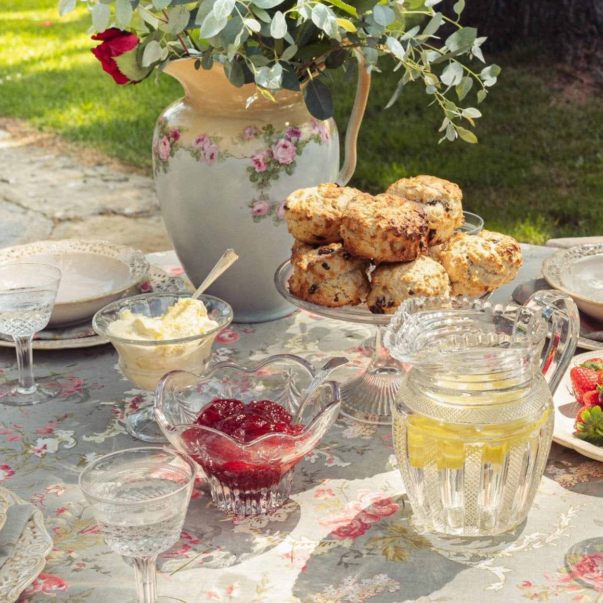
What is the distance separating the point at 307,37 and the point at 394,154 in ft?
12.8

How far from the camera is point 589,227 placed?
4732 mm

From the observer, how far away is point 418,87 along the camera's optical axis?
21.5ft

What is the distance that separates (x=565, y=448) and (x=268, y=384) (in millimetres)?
404

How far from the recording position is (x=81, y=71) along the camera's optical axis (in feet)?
24.0

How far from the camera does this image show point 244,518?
134 cm

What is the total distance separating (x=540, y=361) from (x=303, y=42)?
2.12 ft

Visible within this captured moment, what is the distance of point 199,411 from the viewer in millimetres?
1453

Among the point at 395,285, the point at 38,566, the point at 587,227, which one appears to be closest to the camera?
the point at 38,566

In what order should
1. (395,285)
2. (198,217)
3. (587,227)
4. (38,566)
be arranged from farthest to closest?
(587,227)
(198,217)
(395,285)
(38,566)

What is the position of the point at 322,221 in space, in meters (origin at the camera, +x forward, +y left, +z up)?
(1.56, -0.03, 0.11)

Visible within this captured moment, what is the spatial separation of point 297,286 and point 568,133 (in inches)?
179

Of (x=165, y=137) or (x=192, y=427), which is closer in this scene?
(x=192, y=427)

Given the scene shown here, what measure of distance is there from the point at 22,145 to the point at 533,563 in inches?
205

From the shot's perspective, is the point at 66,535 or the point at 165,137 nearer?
the point at 66,535

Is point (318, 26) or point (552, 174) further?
point (552, 174)

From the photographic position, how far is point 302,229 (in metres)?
1.58

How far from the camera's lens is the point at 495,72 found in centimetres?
175

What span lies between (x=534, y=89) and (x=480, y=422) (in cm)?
522

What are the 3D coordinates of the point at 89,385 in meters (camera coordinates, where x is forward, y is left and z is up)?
(1.70, 0.32, -0.13)

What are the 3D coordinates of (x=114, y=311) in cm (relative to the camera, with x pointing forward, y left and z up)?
(167, 27, -1)

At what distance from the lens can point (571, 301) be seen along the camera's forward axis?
1.31m

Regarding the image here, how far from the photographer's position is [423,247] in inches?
60.3
